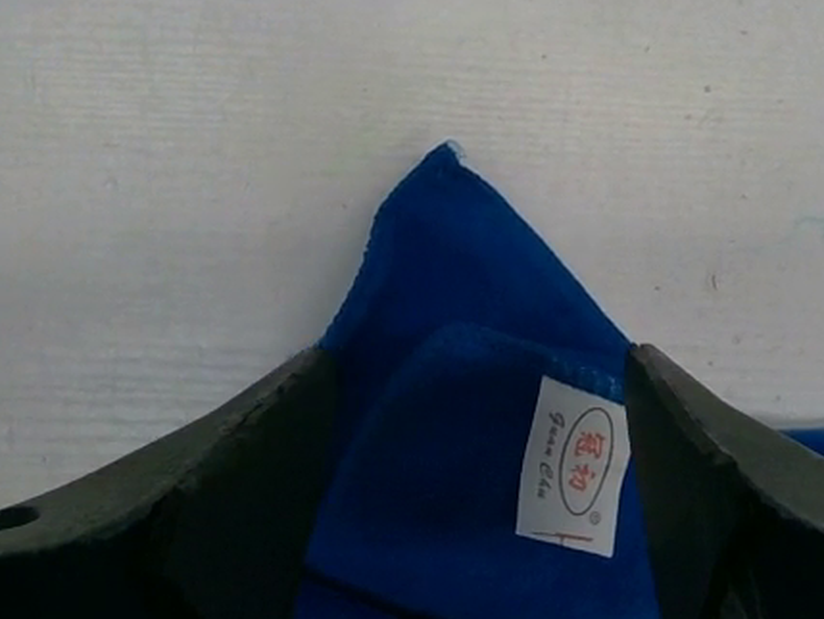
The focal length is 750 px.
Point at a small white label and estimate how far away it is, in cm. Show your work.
Location: (575, 462)
Edges: (561, 545), (587, 393)
Size in the image = sqrt((587 - 561)**2 + (545 - 393)**2) = 154 px
Real size ~ 3.4 cm
Distance from the camera = focal length * real size / size in the image = 750 * 3.4 / 154 = 16.6 cm
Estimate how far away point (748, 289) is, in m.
0.227
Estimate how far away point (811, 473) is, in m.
0.084
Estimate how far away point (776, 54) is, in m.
0.225
